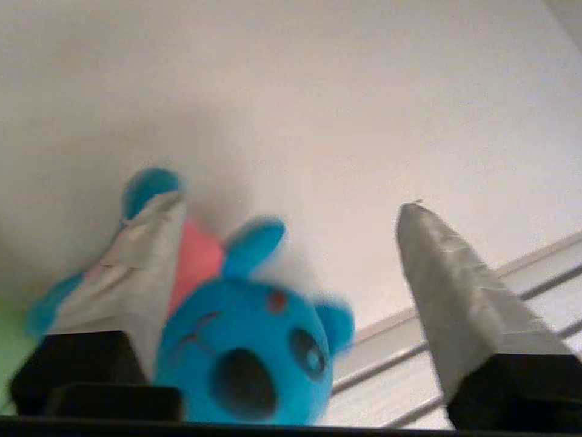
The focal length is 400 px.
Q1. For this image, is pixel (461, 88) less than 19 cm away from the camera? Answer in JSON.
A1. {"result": false}

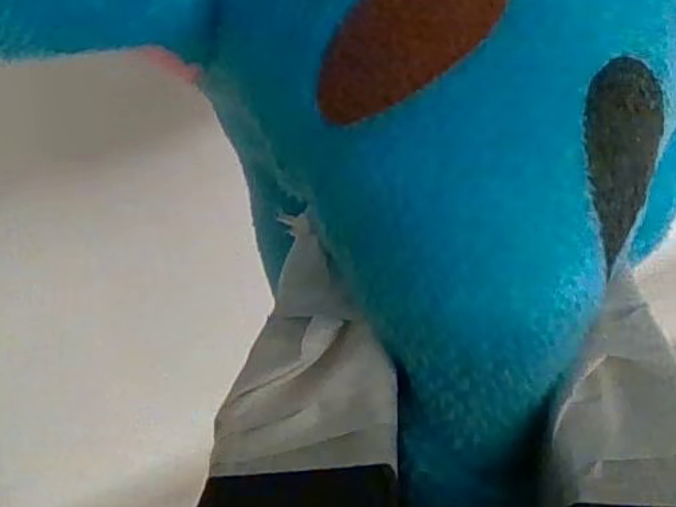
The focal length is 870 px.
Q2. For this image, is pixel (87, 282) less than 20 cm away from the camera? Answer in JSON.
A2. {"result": false}

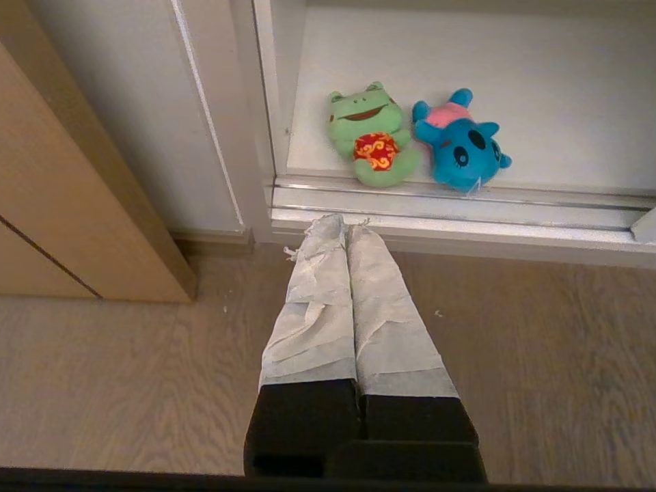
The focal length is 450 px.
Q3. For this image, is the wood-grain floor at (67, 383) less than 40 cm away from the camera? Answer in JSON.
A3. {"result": false}

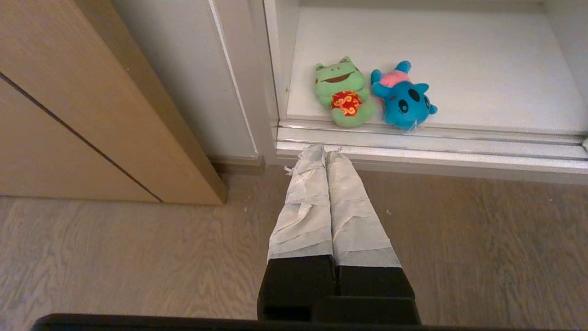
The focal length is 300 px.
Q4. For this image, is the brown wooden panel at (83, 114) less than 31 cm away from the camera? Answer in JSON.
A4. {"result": false}

